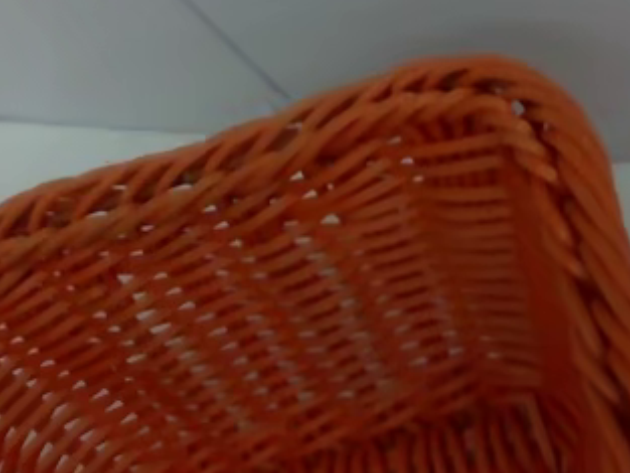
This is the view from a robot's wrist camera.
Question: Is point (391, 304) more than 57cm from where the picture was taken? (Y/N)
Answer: N

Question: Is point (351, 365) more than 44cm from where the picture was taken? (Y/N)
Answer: N

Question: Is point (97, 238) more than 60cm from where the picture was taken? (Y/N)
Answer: N

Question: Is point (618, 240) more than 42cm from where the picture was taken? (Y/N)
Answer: N

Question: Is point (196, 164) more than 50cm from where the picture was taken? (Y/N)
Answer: N

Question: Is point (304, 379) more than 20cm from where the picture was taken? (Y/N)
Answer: Y

